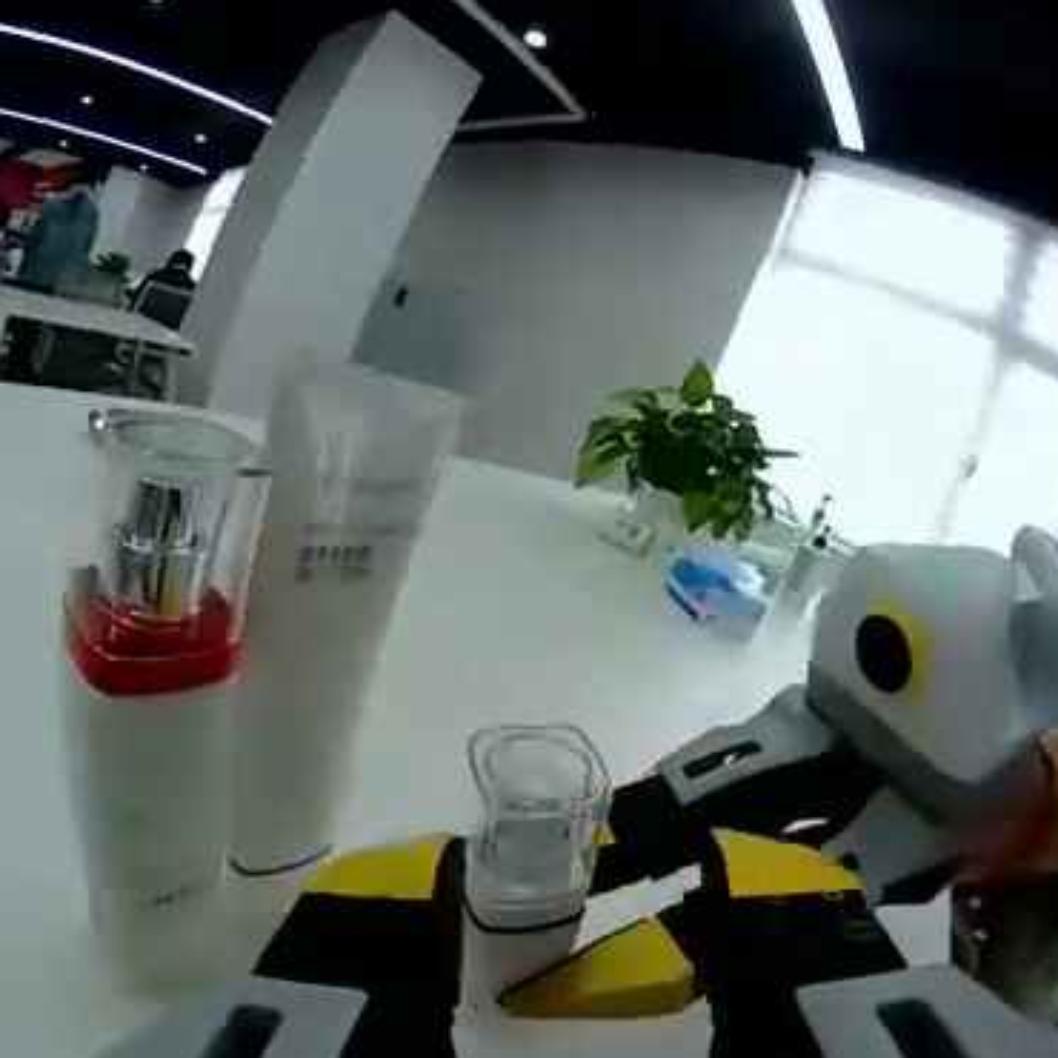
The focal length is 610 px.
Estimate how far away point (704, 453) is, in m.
1.084
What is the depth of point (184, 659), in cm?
10.3
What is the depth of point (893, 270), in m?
2.087
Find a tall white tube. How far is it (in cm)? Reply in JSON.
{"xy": [358, 438], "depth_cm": 13.7}
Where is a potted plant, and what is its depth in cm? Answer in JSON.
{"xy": [690, 453], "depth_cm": 108.5}
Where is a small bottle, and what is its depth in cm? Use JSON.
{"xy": [155, 601], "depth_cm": 9.9}
